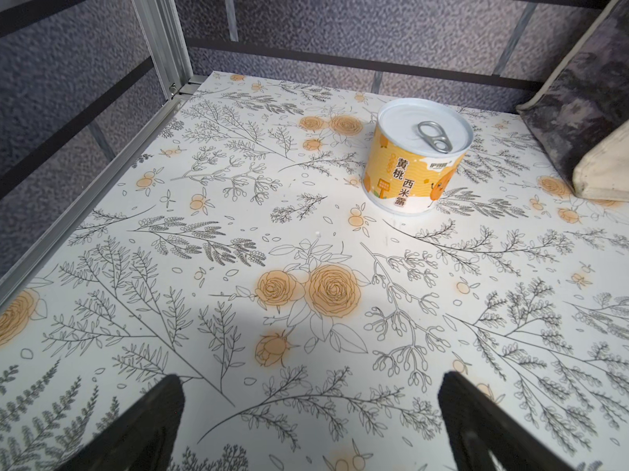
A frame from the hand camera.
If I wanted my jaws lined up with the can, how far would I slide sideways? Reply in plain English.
Approximately 3.1 inches right.
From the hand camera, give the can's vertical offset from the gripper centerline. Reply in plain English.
It's 1.8 inches up.
